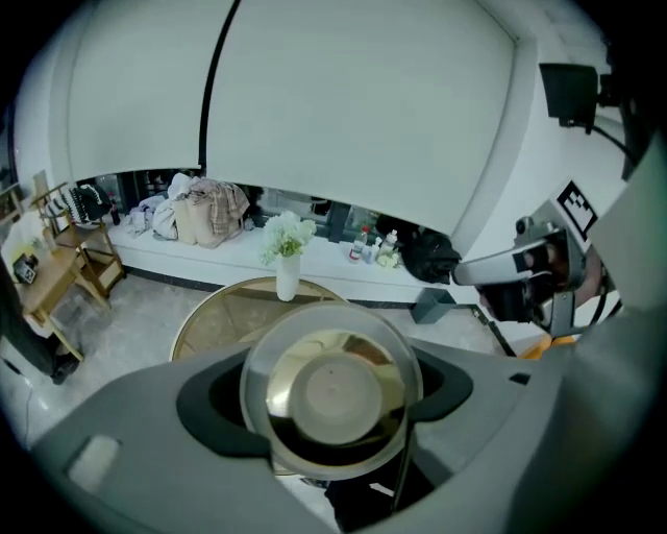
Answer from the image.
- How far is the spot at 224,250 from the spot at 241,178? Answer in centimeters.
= 41.2
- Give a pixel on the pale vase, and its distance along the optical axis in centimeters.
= 287,278, 47.5 centimeters
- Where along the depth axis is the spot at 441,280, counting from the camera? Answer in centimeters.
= 99.9
